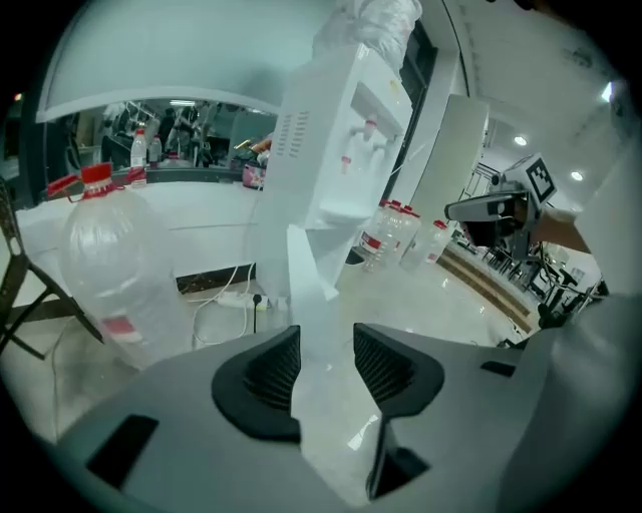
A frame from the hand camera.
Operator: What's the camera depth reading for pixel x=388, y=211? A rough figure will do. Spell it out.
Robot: Eight hundred ninety-seven millimetres
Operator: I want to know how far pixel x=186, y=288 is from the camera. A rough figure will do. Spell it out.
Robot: Four hundred eighty-four millimetres
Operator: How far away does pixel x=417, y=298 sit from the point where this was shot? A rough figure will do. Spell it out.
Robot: Nine hundred twenty-seven millimetres
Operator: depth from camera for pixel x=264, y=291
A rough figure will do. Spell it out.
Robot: Six hundred fifteen millimetres
